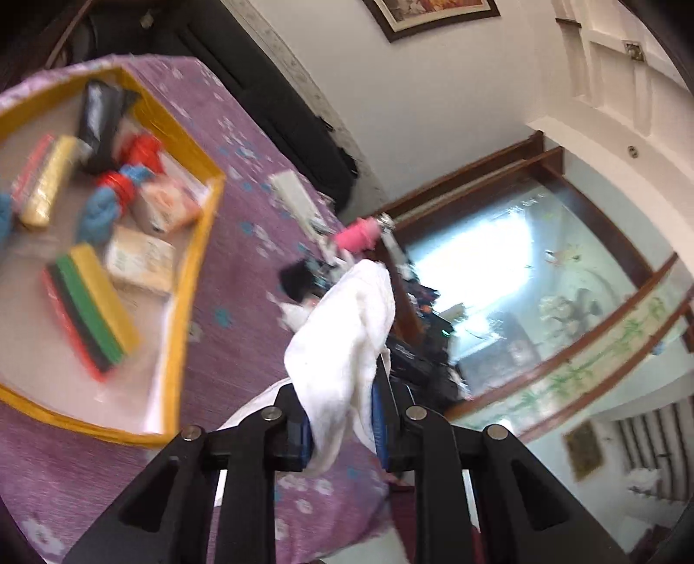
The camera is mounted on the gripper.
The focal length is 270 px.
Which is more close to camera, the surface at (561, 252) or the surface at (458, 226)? The surface at (561, 252)
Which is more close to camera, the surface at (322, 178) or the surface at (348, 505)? The surface at (348, 505)
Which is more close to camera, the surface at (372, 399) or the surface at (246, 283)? The surface at (372, 399)
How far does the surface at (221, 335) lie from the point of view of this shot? 24.1 centimetres
